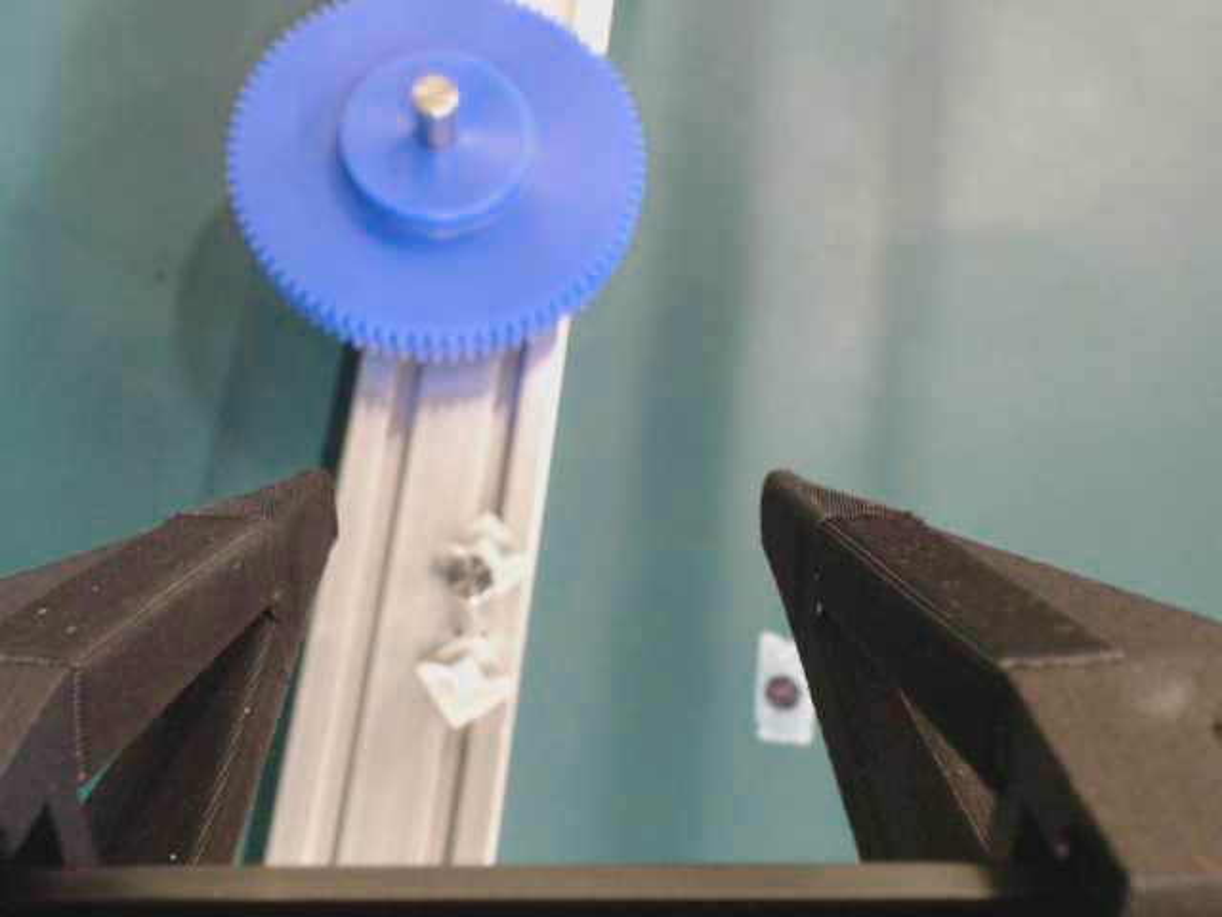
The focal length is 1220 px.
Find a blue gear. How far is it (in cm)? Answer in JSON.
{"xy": [430, 256], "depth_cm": 34.4}
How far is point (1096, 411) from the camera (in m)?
0.408
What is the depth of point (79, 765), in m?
0.094
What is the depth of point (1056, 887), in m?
0.086
